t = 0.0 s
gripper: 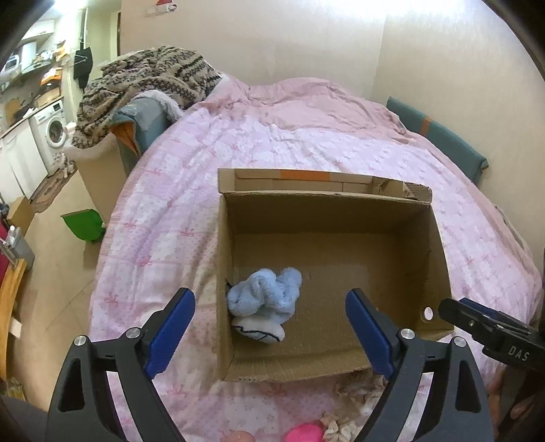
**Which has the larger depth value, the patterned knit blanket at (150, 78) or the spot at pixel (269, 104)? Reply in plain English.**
The spot at pixel (269, 104) is the farther one.

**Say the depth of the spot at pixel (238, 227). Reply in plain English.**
11.2 inches or so.

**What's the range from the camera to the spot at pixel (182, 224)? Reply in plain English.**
That's 14.0 inches.

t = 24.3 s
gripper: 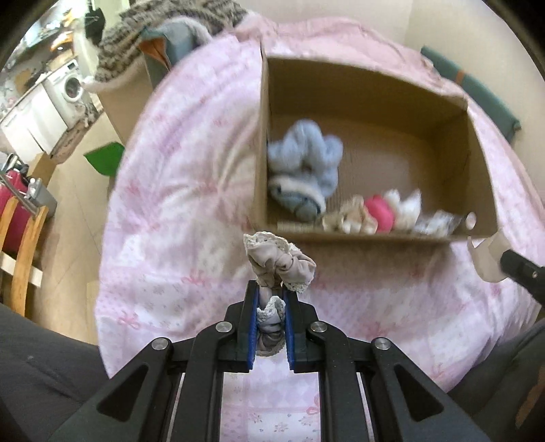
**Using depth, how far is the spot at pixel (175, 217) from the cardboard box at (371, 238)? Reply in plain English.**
roughly 8.3 inches

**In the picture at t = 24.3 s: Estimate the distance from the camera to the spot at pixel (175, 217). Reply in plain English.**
It's 9.2 inches away.

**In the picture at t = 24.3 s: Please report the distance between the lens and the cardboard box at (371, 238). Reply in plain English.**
Looks like 5.8 inches.

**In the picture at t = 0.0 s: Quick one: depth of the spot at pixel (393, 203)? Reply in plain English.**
Somewhere near 9.2 inches.

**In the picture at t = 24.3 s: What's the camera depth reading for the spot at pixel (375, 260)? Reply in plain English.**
Around 8.6 inches.

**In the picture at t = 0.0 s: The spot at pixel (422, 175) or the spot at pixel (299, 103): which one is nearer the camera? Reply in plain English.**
It looks like the spot at pixel (422, 175) is nearer.

